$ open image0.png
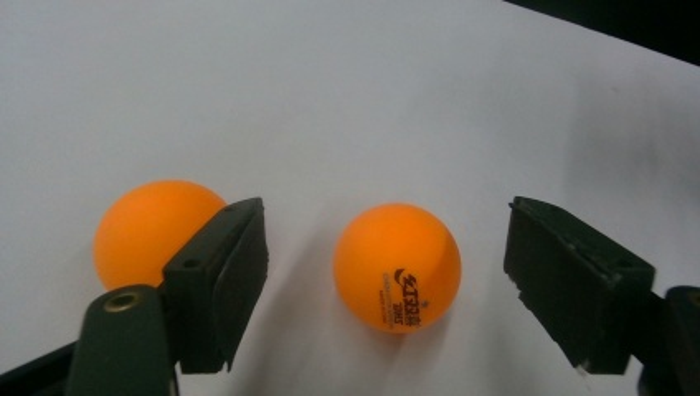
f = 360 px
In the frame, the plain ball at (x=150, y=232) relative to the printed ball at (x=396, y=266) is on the left.
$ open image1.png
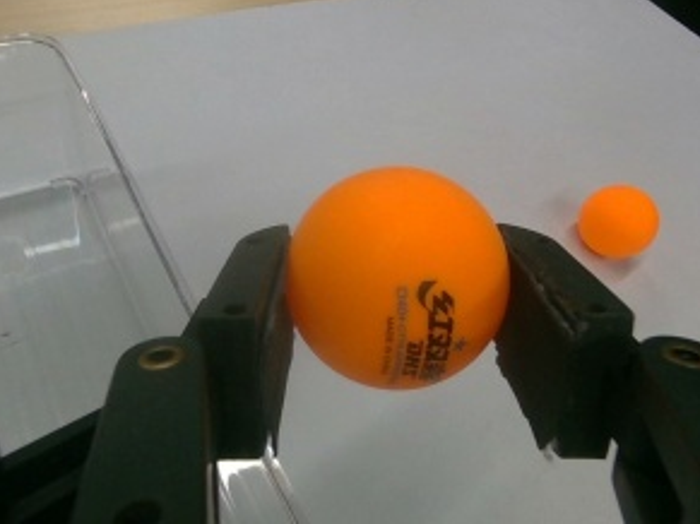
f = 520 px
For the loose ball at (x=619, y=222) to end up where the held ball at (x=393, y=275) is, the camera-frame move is 0.138 m left, 0.012 m down and 0.201 m back.
